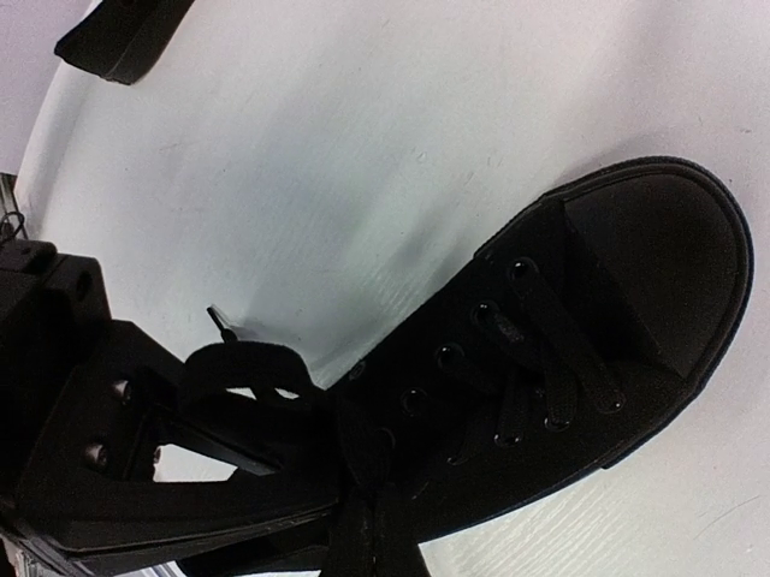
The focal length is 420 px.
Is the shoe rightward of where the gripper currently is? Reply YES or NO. YES
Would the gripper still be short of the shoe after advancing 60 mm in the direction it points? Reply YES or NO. NO
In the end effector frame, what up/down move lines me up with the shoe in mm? 34 mm up
